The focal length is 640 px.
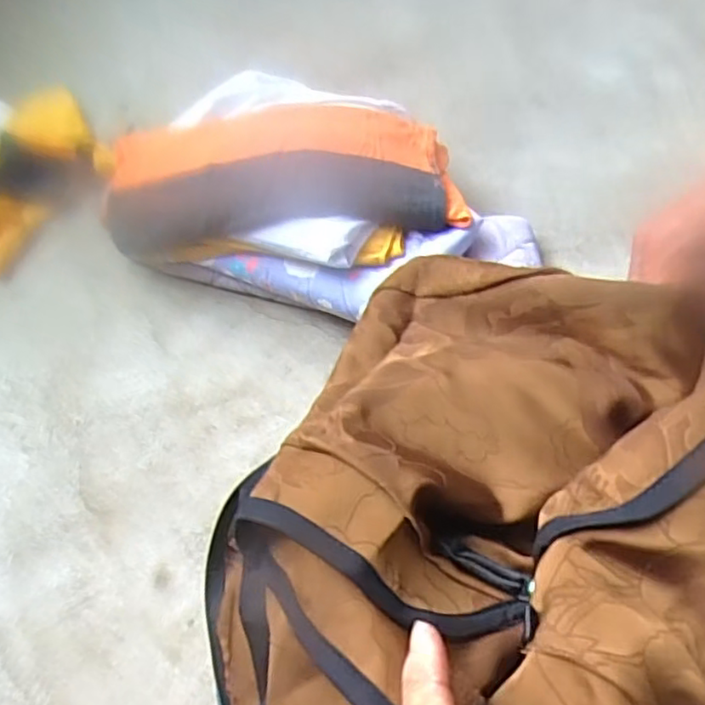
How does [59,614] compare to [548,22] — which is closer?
[59,614]

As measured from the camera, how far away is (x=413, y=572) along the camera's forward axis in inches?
10.49

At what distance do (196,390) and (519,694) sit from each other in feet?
2.13

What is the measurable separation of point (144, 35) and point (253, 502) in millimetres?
1200

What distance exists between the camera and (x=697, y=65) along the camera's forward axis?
1095 mm

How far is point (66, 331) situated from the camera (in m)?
0.85

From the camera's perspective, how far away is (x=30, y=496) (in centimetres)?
74.4

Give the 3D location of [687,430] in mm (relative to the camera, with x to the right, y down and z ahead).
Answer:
(126, 29, 241)

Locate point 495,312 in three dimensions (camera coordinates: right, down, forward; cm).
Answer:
(7.0, -2.0, 31.5)

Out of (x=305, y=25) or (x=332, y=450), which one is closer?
(x=332, y=450)

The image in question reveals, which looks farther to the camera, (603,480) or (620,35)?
(620,35)

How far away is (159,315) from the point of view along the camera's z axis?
852 millimetres

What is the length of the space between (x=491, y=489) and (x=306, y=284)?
54.0 centimetres

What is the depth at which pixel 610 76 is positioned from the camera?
109.0 centimetres

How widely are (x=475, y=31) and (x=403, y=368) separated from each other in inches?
38.74

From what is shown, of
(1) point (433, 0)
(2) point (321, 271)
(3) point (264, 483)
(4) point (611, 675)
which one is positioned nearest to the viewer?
(4) point (611, 675)

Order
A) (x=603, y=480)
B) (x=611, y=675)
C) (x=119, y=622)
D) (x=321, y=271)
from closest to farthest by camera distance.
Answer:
(x=611, y=675) → (x=603, y=480) → (x=119, y=622) → (x=321, y=271)

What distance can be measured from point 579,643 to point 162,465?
626 mm

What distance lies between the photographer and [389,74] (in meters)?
1.14

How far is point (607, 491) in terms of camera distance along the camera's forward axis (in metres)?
0.25

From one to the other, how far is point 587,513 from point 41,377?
2.489 feet

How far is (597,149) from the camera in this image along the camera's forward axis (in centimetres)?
102.8

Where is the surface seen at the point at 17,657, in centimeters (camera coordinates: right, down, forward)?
(-34.4, 31.4, 66.1)
